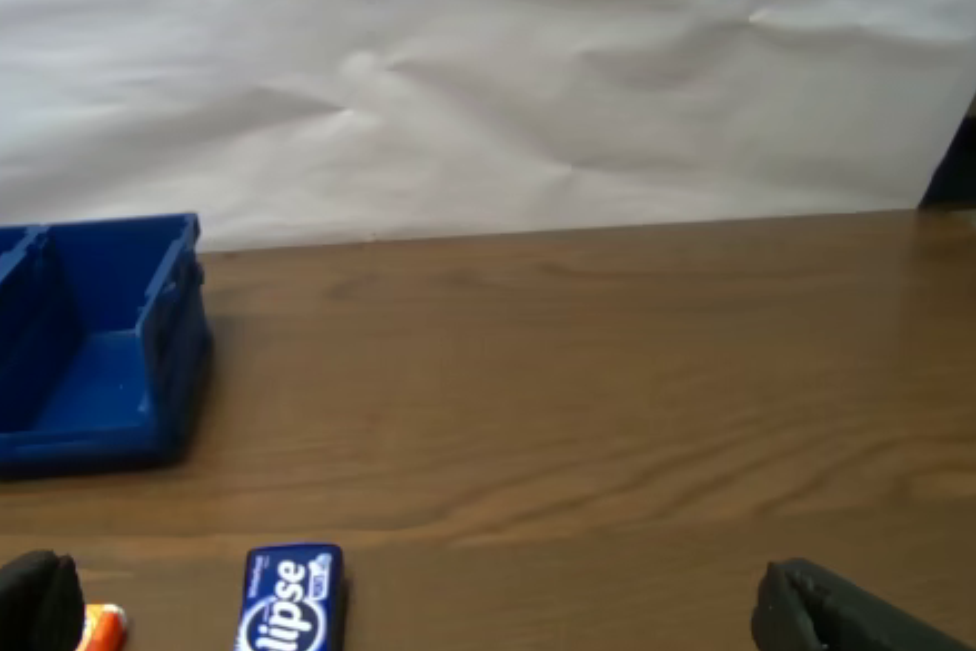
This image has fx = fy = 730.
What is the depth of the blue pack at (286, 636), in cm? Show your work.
Actual size ≈ 3.8 cm
Opposite edges: (237, 634), (341, 640)
Size in the image = √((341 - 237)² + (640 - 634)²) = 104 px
Distance from the camera = focal length · actual size / size in the image = 730 · 3.8 / 104 = 26.7 cm
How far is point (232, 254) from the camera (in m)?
0.605
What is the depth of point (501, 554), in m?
0.320
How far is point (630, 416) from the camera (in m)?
0.403
